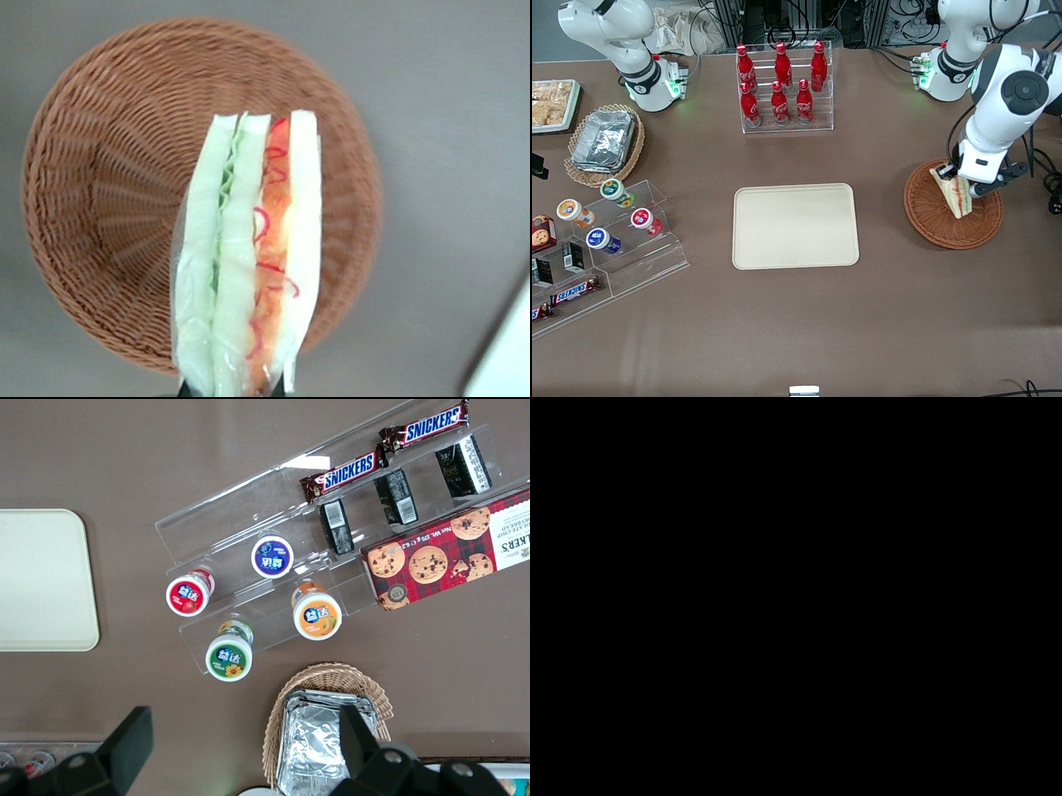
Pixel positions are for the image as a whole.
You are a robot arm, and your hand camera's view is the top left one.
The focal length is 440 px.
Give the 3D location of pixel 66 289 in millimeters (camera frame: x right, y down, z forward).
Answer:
(-173, 80, 393)

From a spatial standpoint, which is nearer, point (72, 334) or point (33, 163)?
point (33, 163)

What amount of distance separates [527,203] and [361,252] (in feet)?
0.534

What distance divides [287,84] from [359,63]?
0.240 ft

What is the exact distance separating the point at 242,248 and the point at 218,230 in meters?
0.011

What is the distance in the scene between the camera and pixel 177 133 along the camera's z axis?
401 mm

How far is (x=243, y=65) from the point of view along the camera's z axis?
0.363 metres

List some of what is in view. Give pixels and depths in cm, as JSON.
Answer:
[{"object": "round reddish-brown basket", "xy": [108, 200], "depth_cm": 41.9}, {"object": "sandwich", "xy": [250, 277], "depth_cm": 13.9}]

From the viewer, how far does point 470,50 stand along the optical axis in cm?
36.8

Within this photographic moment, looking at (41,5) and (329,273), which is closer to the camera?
(329,273)

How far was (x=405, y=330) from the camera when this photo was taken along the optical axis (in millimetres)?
404

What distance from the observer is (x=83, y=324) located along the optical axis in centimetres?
39.6

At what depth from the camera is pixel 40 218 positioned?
38.8 centimetres

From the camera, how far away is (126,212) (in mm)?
419

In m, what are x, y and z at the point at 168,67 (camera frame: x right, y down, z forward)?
(-0.079, -0.107, 0.378)

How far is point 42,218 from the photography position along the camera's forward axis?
389 millimetres

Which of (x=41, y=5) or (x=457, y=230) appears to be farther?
(x=41, y=5)

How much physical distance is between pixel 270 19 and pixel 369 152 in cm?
14.8
